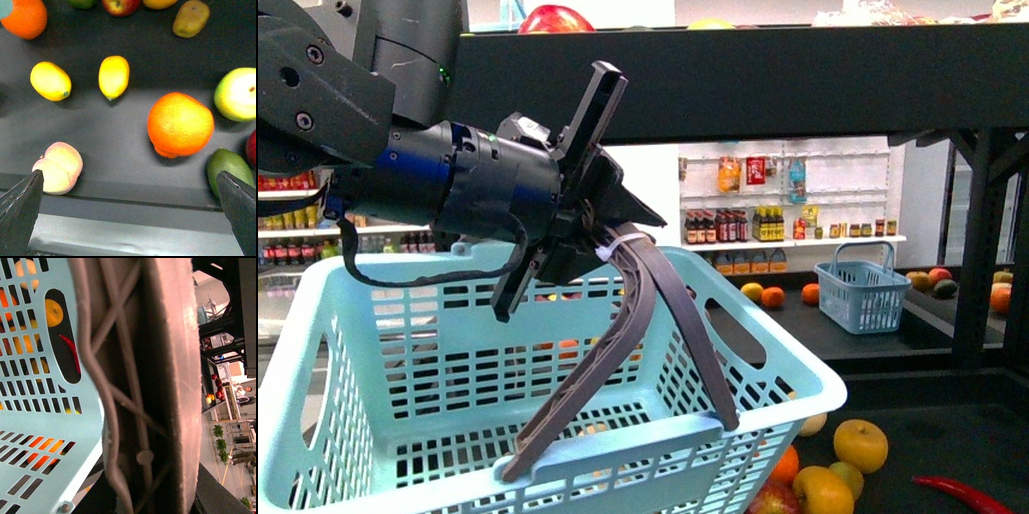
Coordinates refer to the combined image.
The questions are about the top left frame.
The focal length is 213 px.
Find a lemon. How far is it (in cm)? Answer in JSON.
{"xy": [51, 81], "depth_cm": 36.9}
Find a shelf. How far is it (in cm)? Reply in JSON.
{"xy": [100, 138], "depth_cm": 38.2}
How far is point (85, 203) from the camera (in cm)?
29.0
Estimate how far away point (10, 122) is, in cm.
42.1
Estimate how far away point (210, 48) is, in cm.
40.0
